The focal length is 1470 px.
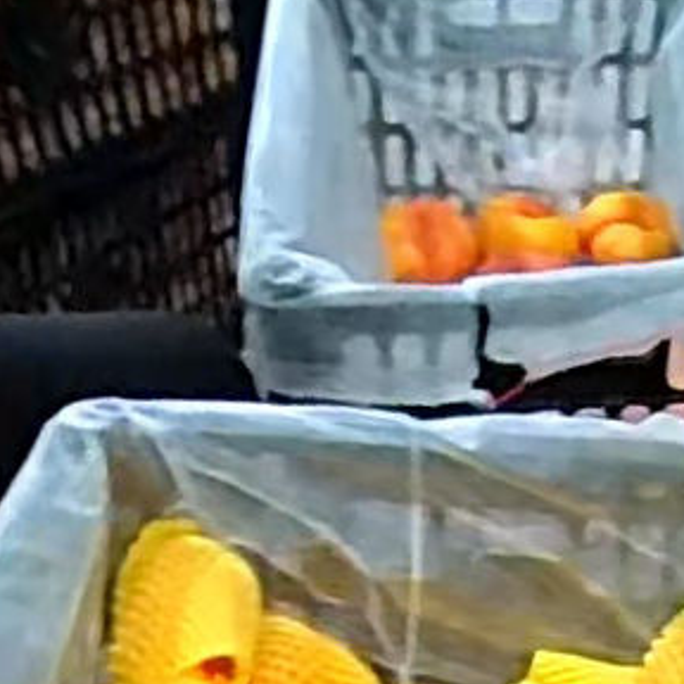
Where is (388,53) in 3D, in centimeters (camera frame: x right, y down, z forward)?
(3.8, -22.8, 119.5)

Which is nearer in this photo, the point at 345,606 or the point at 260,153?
the point at 345,606

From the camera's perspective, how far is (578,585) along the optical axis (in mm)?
676

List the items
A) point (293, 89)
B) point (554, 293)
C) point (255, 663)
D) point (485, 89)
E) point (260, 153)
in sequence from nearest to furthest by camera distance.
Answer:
point (255, 663) → point (554, 293) → point (260, 153) → point (293, 89) → point (485, 89)

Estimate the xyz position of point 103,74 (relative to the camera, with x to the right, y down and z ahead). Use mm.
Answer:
(-208, -233, 1352)

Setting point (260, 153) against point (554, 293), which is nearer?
point (554, 293)

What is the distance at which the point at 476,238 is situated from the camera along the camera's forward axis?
1192 millimetres

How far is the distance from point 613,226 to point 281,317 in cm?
50.9

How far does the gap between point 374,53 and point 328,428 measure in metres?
0.594

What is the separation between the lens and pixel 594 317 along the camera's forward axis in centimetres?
75.0

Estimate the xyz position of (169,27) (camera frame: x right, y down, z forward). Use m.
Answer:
(-0.152, -0.281, 1.377)

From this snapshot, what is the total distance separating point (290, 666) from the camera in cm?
68.1

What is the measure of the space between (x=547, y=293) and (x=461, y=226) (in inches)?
17.87

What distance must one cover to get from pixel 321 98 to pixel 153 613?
51.9 centimetres

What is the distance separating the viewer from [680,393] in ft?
2.630

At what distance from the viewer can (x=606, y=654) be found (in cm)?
69.5

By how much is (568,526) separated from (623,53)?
25.15 inches

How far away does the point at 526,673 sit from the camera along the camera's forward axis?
0.701 meters

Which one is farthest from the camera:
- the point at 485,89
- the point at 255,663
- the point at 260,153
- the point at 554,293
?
the point at 485,89

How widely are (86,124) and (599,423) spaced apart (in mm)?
833

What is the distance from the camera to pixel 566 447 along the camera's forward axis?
0.633 m

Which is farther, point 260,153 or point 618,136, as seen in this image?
point 618,136

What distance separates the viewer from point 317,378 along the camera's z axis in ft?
2.563
